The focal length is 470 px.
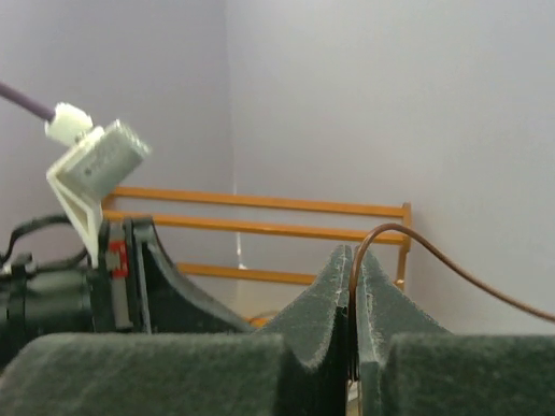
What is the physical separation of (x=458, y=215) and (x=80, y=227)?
0.55m

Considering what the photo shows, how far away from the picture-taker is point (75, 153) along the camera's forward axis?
0.837 ft

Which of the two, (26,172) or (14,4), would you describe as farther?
(26,172)

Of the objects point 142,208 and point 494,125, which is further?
point 142,208

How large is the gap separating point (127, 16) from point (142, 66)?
0.08 m

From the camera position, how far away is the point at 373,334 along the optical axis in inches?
2.94

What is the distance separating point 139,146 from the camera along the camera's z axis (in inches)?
10.34

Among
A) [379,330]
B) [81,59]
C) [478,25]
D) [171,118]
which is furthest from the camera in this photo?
[171,118]

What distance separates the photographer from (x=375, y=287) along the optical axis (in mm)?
101

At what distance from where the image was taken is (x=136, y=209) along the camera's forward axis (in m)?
0.79

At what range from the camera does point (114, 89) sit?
32.09 inches

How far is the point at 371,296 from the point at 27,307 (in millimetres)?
226

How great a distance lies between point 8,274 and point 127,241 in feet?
0.22

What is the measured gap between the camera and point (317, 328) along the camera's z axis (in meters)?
0.08

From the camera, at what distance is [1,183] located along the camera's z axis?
748 mm

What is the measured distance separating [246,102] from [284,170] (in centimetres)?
15.2

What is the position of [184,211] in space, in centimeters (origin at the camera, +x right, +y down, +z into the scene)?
(-14.3, 0.5, 77.6)

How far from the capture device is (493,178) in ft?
1.99

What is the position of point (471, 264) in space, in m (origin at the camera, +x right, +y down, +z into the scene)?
(0.294, 0.087, 0.672)

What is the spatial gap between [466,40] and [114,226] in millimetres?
498

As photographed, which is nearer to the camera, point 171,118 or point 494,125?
point 494,125

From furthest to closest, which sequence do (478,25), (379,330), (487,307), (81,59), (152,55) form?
(152,55) > (81,59) > (487,307) > (478,25) > (379,330)

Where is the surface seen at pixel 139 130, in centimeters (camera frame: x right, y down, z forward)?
(-23.6, -13.5, 86.5)
